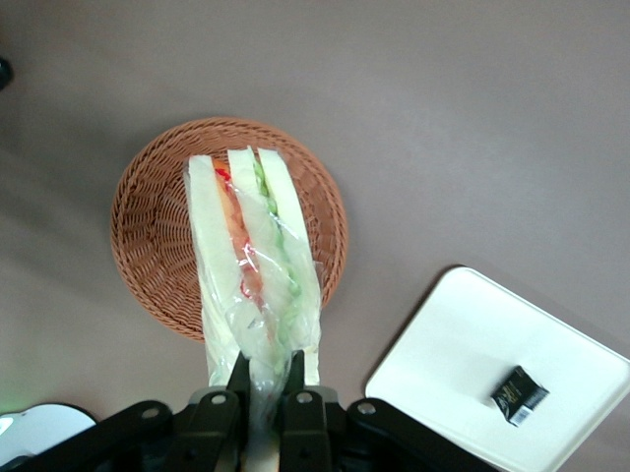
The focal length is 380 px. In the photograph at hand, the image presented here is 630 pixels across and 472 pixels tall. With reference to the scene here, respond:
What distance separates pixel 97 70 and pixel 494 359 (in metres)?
0.689

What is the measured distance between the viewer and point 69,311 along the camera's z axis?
1.810ft

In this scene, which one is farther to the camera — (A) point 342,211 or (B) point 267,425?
(A) point 342,211

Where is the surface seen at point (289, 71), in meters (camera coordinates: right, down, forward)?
(-0.035, -0.212, 0.474)

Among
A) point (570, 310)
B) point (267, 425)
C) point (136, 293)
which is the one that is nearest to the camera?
point (267, 425)

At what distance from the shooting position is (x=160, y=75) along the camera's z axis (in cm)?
47.1

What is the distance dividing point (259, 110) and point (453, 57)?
0.253 meters

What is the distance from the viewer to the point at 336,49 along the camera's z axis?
469 mm

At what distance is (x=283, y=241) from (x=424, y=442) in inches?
3.41

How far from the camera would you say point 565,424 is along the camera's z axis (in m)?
0.638

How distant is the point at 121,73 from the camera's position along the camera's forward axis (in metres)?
0.468

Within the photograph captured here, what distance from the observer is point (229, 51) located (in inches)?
18.34

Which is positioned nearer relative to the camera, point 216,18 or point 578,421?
point 216,18

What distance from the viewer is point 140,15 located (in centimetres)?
45.2

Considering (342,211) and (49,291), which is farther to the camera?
(49,291)

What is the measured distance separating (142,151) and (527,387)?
2.048 ft

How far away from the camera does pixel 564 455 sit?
656 mm

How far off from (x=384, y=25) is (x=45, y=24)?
40.4 cm

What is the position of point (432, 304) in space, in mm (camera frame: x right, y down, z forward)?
(169, 93, 561)

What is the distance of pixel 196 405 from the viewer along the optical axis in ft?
0.370

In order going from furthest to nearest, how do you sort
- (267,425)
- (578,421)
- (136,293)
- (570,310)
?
1. (578,421)
2. (570,310)
3. (136,293)
4. (267,425)

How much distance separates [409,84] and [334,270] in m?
0.256

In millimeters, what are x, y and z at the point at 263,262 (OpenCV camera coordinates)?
(-21, 8, 148)
